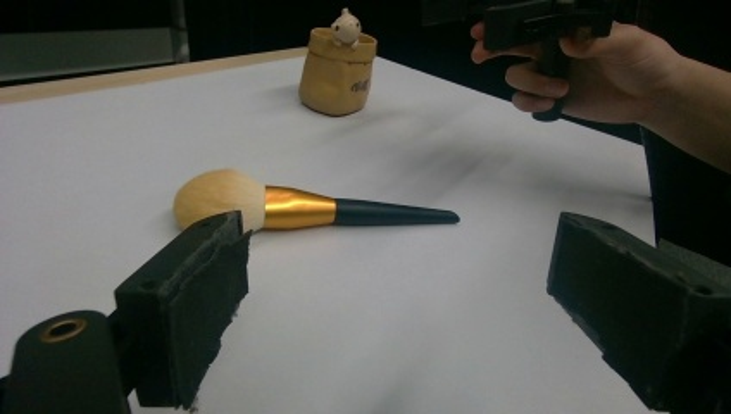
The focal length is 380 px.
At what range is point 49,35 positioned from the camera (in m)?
1.319

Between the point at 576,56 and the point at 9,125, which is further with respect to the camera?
the point at 9,125

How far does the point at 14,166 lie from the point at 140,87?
16.5cm

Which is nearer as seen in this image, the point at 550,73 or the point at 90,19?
the point at 550,73

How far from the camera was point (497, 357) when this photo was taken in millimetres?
197

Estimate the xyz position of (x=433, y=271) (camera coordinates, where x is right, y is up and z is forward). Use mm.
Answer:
(44, -42, 243)

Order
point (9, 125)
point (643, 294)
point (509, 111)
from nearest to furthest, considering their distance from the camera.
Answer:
point (643, 294) < point (9, 125) < point (509, 111)

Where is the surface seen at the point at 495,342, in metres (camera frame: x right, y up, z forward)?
(0.072, -0.074, 0.205)

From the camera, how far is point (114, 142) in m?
0.296

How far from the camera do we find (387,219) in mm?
265

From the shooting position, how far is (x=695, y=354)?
67 mm

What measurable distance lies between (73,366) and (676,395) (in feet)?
0.321

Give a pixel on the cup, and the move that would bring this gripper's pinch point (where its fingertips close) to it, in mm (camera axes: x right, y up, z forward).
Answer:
[335, 71], offset (-41, 148, 273)

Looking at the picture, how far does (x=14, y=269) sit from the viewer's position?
0.616 ft

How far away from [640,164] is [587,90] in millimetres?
209

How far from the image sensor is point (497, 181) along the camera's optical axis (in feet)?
1.172

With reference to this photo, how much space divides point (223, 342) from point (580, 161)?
425 millimetres

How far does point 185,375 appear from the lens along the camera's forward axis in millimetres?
61

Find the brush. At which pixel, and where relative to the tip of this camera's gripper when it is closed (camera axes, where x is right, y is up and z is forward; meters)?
[302,207], offset (-0.050, 0.007, 0.129)
